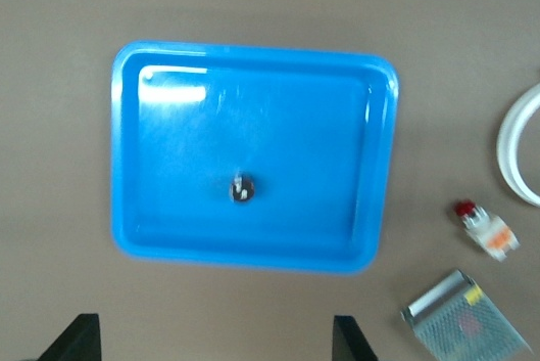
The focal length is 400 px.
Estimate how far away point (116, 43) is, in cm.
48.0
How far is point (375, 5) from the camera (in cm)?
46.4
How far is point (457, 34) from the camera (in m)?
0.467
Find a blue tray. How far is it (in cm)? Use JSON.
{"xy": [297, 122], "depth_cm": 49.3}
